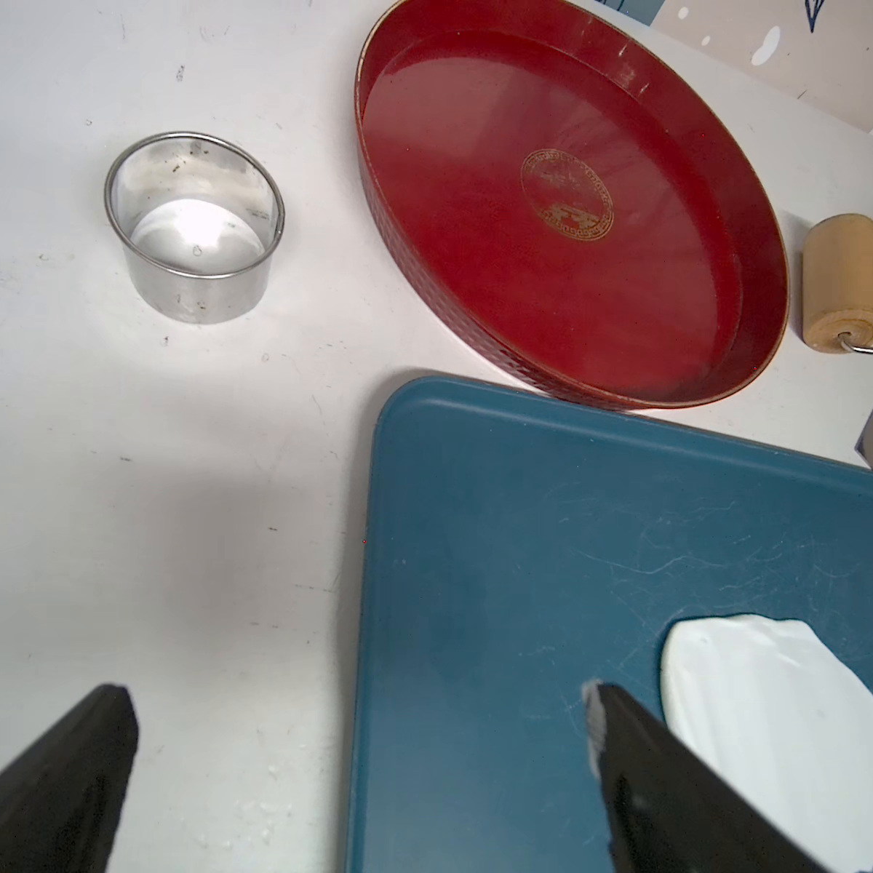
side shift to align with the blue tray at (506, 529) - Right: 66 mm
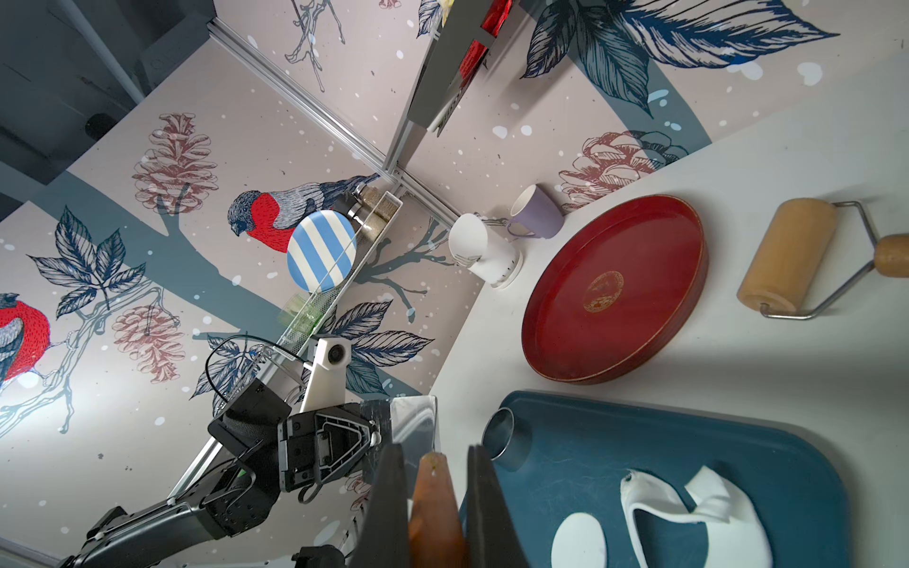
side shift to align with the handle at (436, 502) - Left: 5 mm
